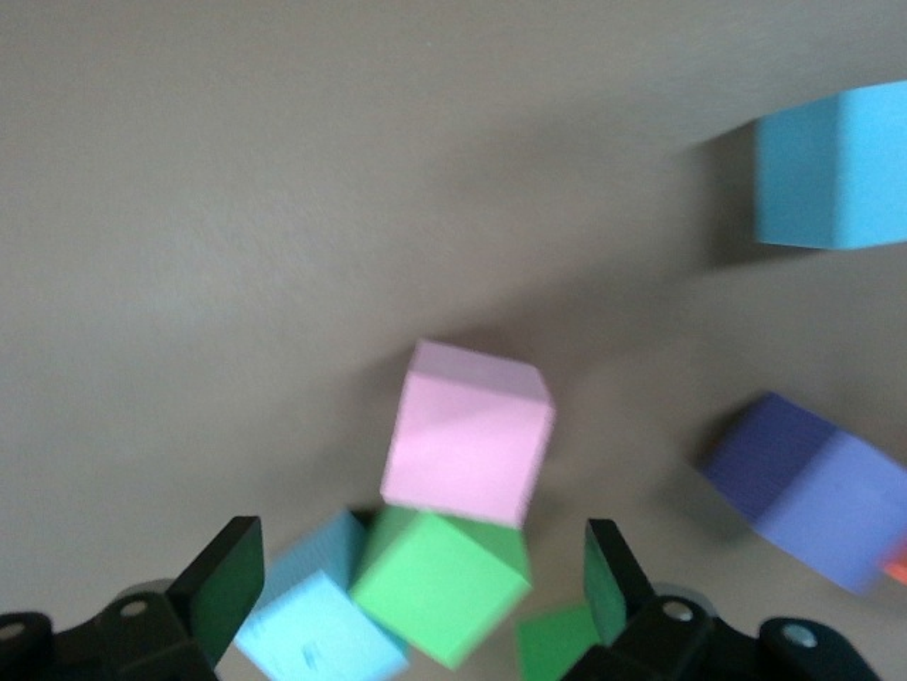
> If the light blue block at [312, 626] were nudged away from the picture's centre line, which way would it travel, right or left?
left
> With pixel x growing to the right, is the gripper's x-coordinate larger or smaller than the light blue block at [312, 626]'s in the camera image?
larger
